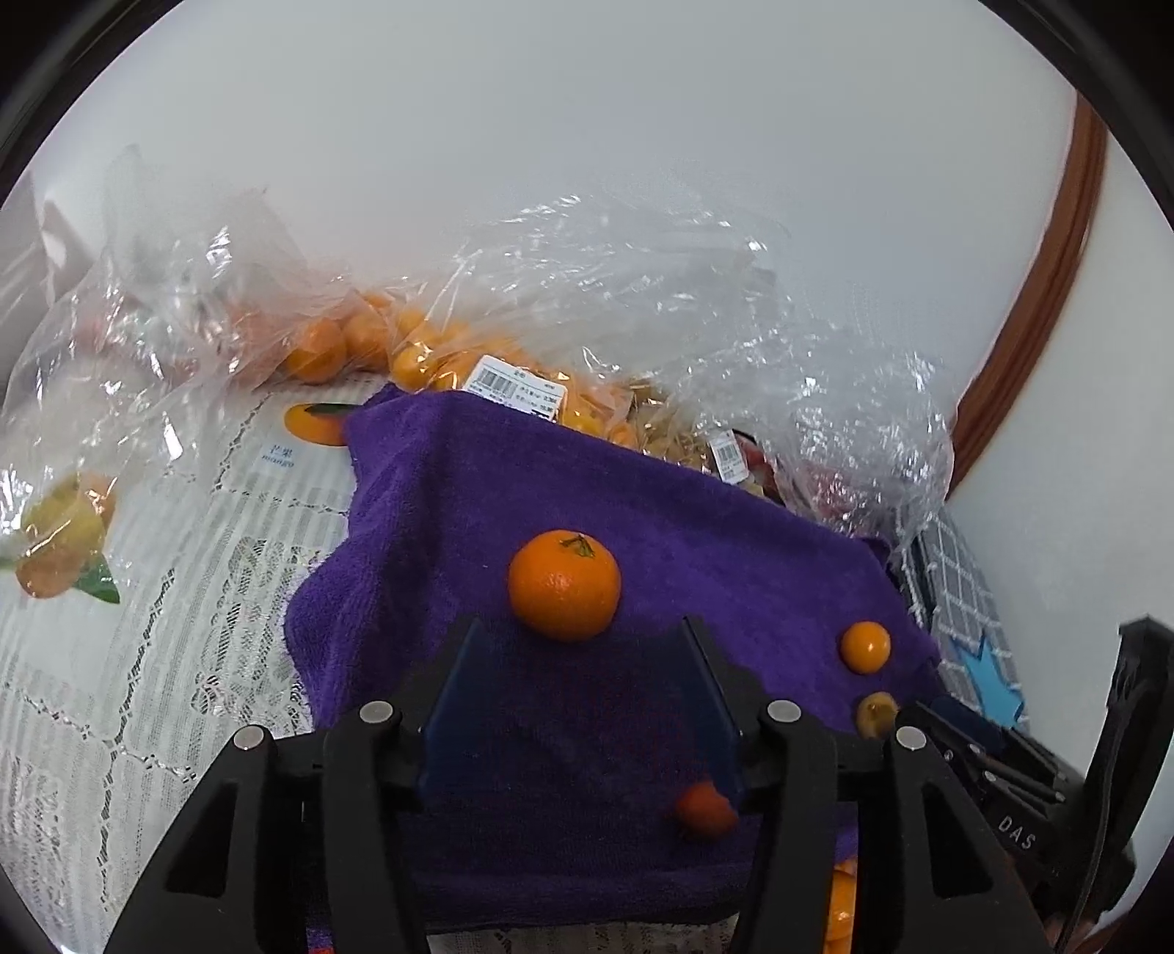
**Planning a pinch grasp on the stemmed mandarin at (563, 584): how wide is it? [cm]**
4.2 cm

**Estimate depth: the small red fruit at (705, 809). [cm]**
12.5 cm

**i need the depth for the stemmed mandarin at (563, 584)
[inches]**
6.1 in

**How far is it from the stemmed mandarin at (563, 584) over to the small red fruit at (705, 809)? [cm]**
9.5 cm

